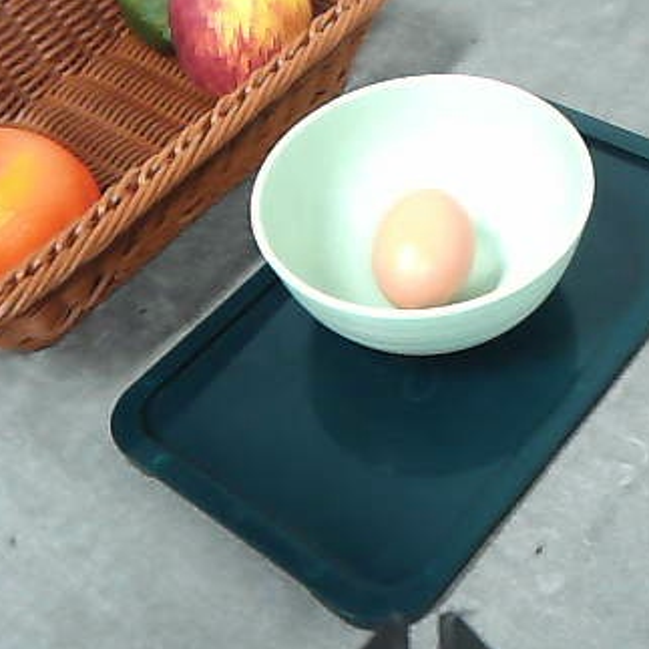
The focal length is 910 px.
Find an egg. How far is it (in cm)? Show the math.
Pixel: (424, 244)
Opposite edges: (372, 249), (473, 249)
Size in pixels = 473 - 372 = 101 px
Physical size ≈ 4.2 cm
Depth = focal length * physical size / size in pixels = 910 * 4.2 / 101 = 37.8 cm
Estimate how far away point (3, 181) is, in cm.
36.6
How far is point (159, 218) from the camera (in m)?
0.408
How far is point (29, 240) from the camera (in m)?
0.366
